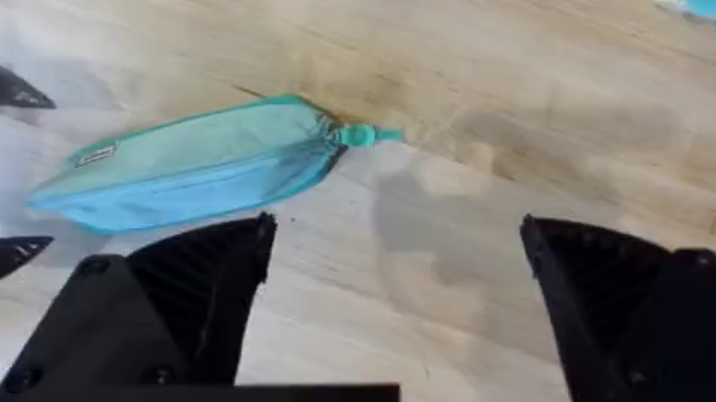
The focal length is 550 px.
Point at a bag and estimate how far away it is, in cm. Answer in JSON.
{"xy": [192, 165], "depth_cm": 39.8}
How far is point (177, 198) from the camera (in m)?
0.424
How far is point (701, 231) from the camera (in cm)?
46.8
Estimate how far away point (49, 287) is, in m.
0.503
